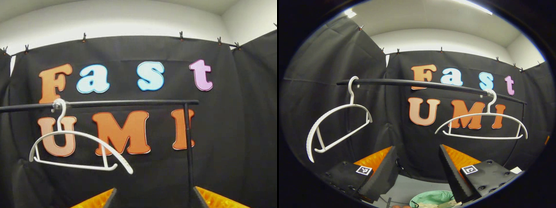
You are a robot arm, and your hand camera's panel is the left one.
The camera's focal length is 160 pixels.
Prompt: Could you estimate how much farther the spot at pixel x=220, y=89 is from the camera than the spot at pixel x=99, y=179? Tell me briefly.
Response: Roughly 19.4 centimeters.

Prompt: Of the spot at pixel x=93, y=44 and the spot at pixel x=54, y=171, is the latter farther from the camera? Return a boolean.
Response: false

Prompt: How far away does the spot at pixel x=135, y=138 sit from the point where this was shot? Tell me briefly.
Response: Maybe 101.5 centimeters.

